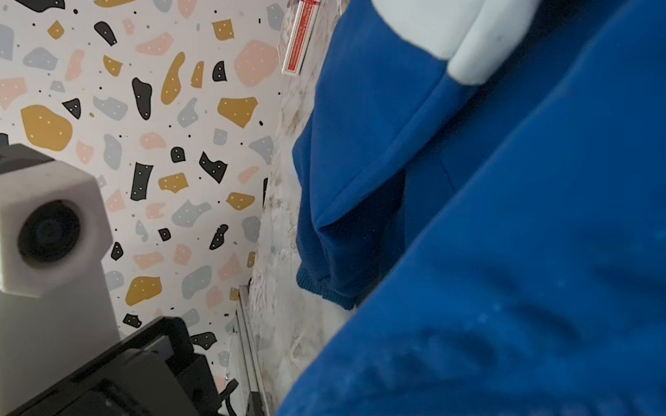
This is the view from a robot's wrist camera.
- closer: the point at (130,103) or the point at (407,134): the point at (407,134)
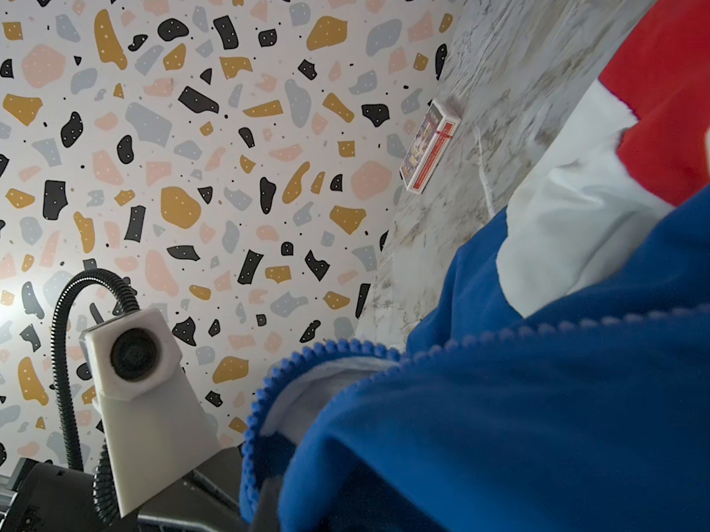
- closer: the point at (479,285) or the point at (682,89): the point at (682,89)
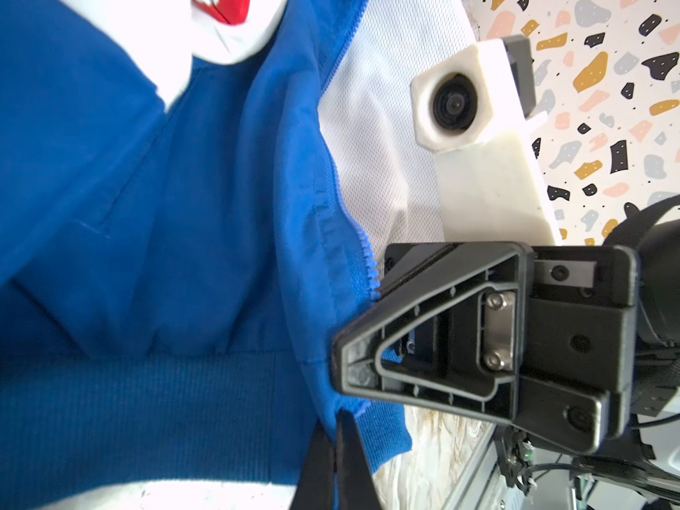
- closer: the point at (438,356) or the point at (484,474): the point at (438,356)
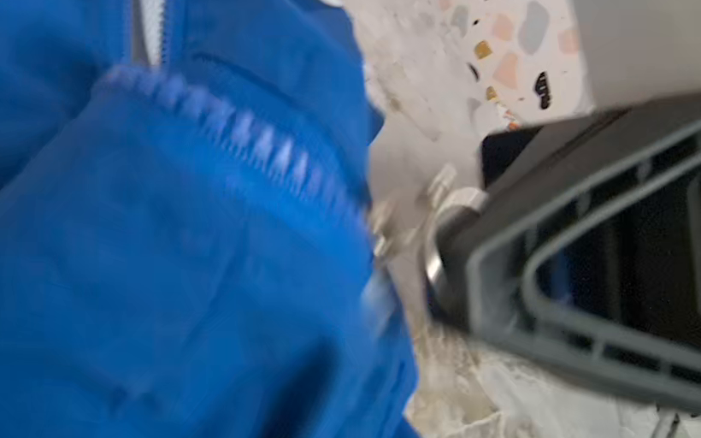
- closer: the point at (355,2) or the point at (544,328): the point at (544,328)
